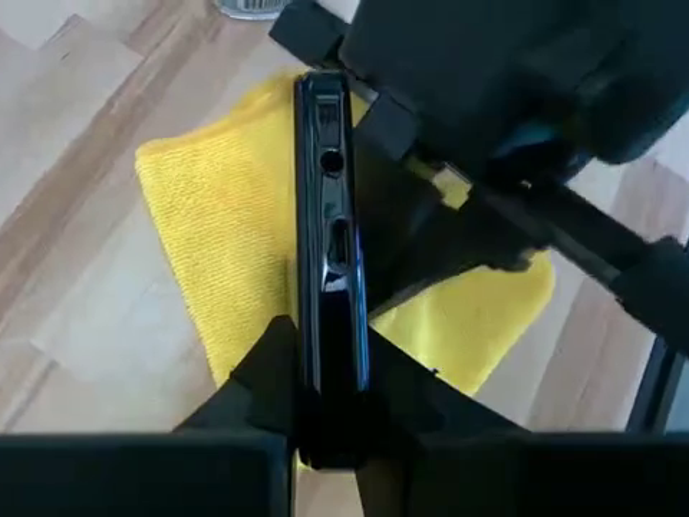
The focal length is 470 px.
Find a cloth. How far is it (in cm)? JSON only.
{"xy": [236, 264], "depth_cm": 13.6}
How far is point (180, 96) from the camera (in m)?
0.247
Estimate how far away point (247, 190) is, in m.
0.137
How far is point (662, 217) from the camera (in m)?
0.281
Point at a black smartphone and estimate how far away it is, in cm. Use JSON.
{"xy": [330, 272], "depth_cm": 8.1}
